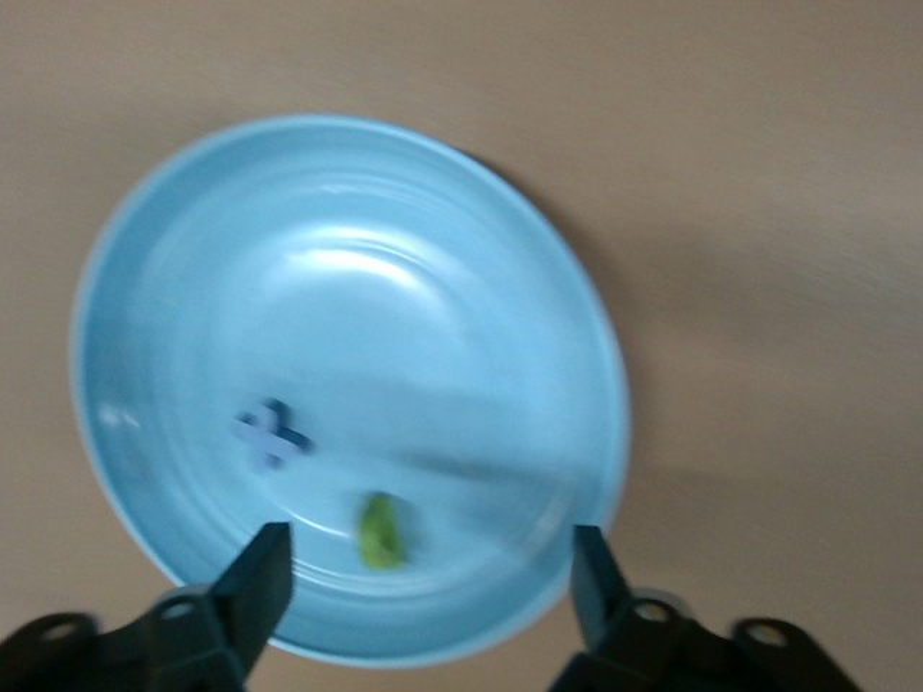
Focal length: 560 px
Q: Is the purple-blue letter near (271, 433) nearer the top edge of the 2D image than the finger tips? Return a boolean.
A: True.
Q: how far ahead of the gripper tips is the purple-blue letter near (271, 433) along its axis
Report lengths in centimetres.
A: 5.2 cm.
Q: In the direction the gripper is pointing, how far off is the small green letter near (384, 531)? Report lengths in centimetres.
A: 4.8 cm.
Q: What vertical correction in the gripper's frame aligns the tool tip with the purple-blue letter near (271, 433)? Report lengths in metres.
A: Up 0.027 m.
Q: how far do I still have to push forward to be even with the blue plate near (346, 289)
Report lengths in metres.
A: 0.045 m.
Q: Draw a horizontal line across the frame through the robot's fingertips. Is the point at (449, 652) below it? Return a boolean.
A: True.
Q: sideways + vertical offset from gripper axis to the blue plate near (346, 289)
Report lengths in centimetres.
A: Left 3.3 cm, up 8.1 cm.
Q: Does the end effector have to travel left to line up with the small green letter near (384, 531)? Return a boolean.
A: True
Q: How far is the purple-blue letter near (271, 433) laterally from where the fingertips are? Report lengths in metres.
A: Left 0.064 m.
